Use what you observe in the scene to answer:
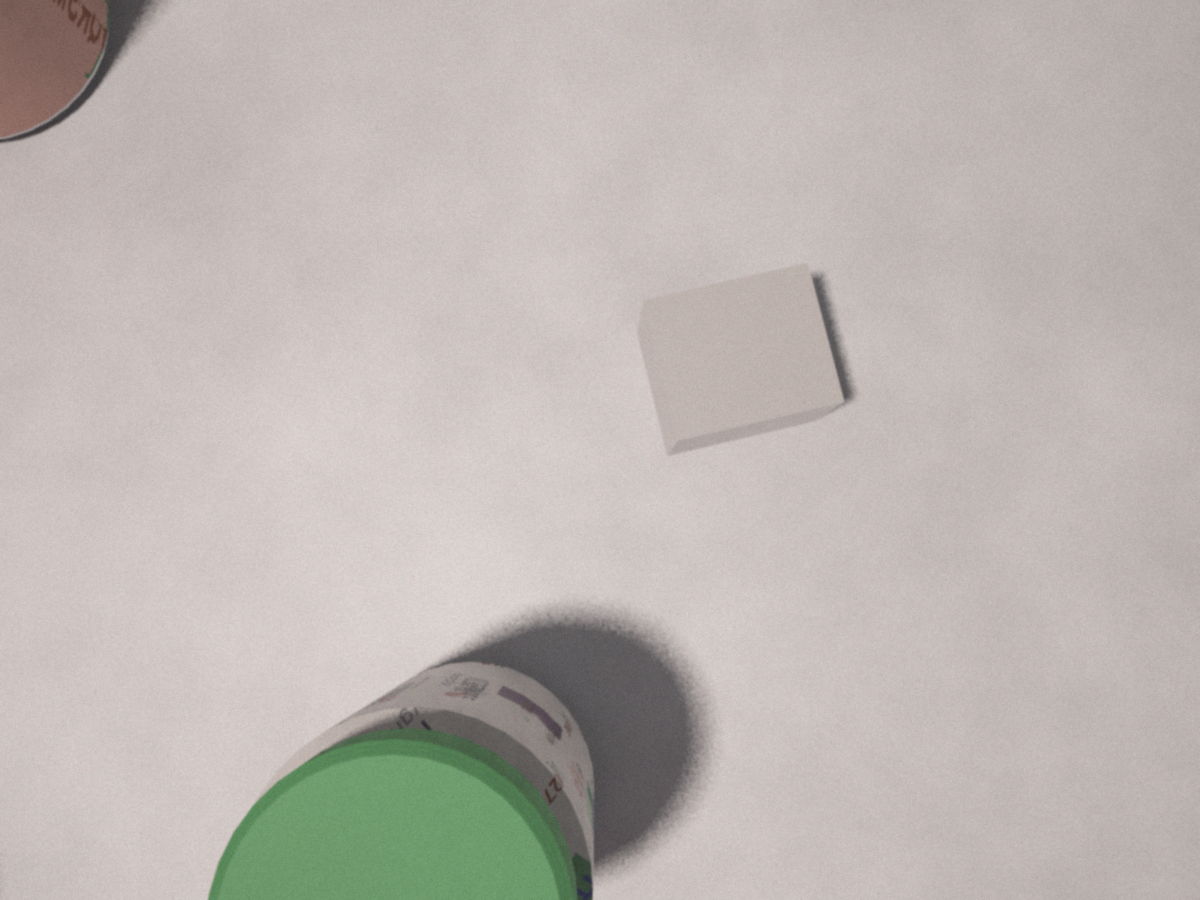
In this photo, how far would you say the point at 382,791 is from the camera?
0.160 m

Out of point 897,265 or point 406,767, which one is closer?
point 406,767

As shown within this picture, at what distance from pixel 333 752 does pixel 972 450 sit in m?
0.182

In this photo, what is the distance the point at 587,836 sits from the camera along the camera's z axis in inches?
7.28

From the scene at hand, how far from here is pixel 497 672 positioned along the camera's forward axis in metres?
0.248

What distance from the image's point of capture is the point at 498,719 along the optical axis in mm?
188

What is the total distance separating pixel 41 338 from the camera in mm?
276

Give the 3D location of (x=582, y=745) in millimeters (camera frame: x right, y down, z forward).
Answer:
(-4, 69, 248)

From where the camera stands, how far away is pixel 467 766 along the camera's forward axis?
0.528 ft

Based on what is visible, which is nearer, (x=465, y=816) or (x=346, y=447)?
(x=465, y=816)

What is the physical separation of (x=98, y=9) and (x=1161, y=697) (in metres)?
0.322

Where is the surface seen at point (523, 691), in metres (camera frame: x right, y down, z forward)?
(-0.017, 0.053, 0.234)

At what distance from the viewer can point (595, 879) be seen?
26.2 centimetres

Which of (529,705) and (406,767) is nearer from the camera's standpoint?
(406,767)

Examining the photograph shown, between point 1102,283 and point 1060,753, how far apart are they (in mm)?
121

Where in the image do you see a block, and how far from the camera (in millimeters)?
(737, 359), 241 millimeters

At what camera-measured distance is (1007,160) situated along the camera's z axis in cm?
28.2
